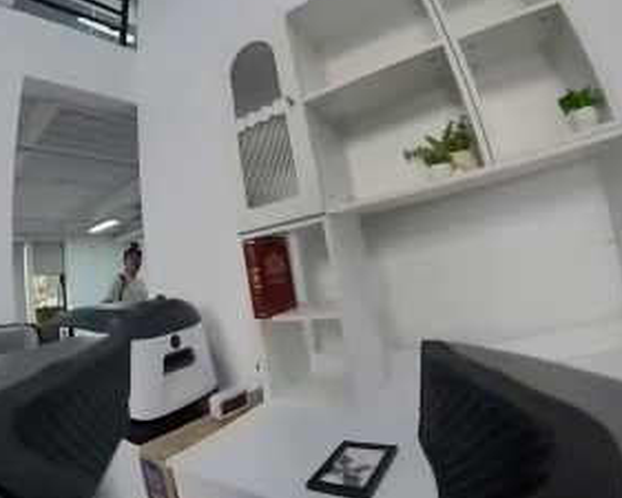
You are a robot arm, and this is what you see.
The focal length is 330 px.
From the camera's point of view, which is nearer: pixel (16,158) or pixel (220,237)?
pixel (220,237)

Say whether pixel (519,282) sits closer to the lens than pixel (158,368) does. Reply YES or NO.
YES

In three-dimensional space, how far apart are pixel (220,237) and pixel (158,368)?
607 millimetres

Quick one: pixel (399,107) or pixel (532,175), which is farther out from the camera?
pixel (399,107)

